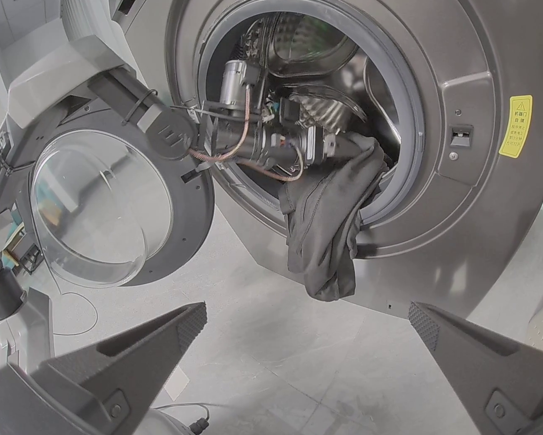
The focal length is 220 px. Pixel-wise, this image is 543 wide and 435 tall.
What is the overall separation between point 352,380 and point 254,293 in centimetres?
37.8

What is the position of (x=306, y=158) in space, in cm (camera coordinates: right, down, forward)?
(4.4, -7.6, 27.1)

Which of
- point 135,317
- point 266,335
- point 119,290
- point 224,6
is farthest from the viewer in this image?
point 119,290

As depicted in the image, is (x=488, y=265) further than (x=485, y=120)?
Yes

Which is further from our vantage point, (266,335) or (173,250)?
(266,335)

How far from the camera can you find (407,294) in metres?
0.36

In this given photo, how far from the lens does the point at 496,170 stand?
0.420 ft

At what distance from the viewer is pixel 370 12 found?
0.375ft

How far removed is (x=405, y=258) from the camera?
0.29 meters

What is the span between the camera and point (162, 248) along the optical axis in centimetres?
46.1

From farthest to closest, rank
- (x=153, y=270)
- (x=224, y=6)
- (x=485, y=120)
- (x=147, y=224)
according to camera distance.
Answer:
(x=153, y=270) > (x=147, y=224) > (x=224, y=6) > (x=485, y=120)

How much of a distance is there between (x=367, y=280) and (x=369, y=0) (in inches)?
16.99

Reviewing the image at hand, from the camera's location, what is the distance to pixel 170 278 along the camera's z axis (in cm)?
87.3

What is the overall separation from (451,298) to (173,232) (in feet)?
1.80

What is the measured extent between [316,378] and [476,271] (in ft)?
1.36

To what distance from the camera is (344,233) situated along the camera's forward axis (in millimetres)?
295

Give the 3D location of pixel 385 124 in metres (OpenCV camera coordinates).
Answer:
(0.255, -0.211, 0.420)

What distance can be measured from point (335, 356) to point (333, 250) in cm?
33.2

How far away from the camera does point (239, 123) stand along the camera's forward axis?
0.24 meters

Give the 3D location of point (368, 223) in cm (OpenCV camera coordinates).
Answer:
(13.7, 1.1, 29.1)

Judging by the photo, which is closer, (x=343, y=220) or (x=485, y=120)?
(x=485, y=120)

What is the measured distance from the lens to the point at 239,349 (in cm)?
56.3

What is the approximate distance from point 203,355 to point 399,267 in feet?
1.94
